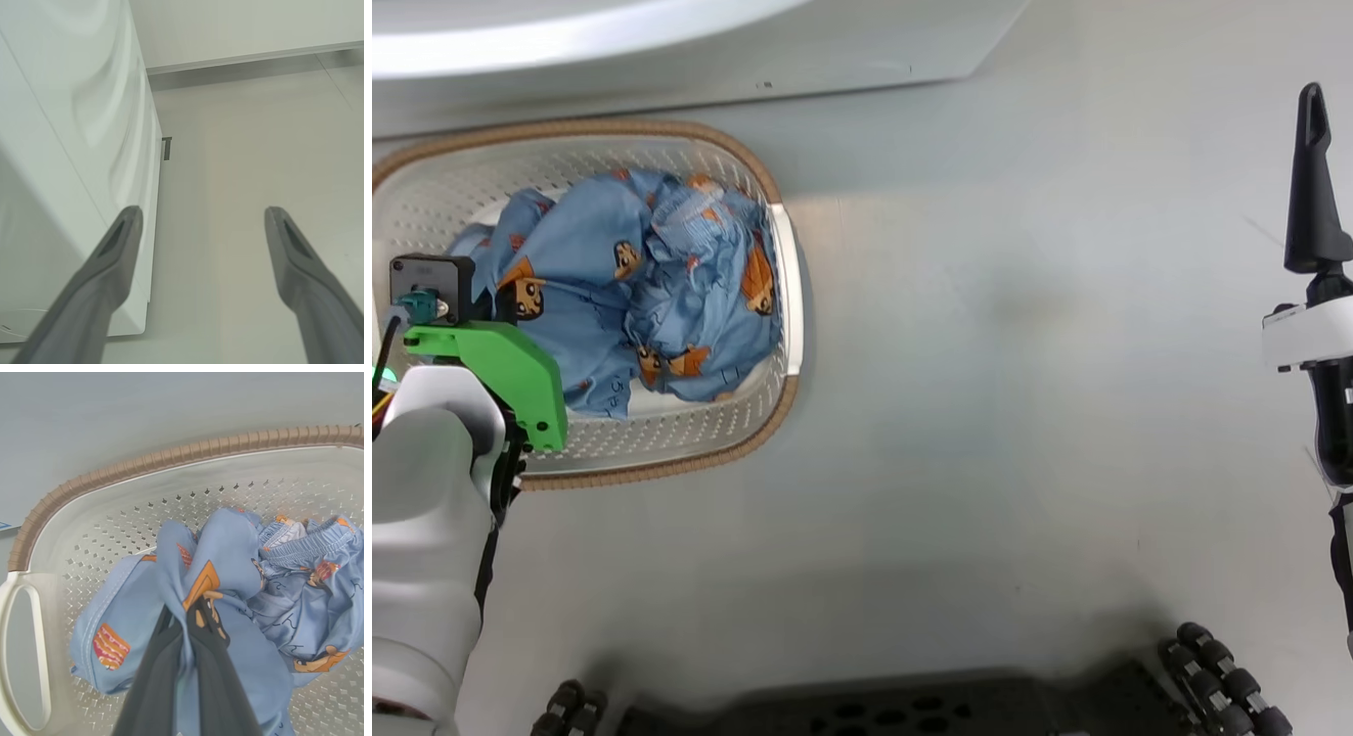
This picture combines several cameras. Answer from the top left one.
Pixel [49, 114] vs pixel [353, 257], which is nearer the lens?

Pixel [49, 114].

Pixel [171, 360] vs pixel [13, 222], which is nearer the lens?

Pixel [13, 222].

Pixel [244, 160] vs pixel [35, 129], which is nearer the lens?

Pixel [35, 129].

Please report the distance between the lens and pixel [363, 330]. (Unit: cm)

6.4 cm.

